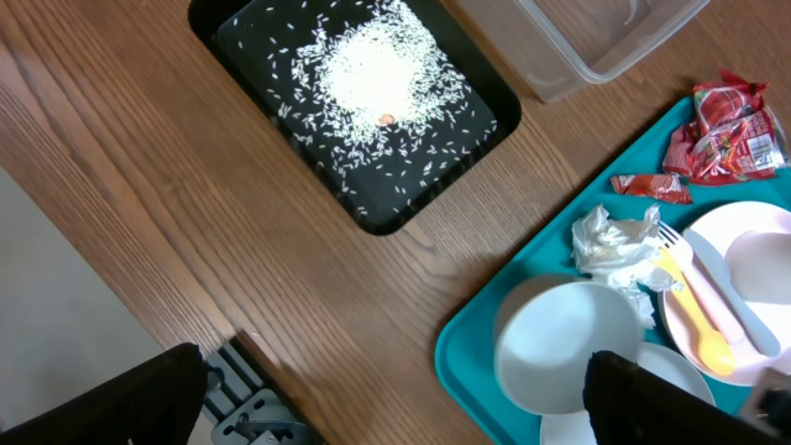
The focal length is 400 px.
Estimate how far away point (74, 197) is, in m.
0.373
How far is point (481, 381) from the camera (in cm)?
39.9
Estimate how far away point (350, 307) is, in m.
0.393
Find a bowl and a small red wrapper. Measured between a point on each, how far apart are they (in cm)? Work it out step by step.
Bowl: pixel (566, 317), depth ~ 35.8 cm
Small red wrapper: pixel (663, 187), depth ~ 39.2 cm
Gap across the image ~ 16.2 cm
Depth gap = 39.2 - 35.8 = 3.4 cm
Distance = sqrt(gap across the image**2 + depth gap**2) = sqrt(16.2**2 + 3.4**2) = 16.6 cm
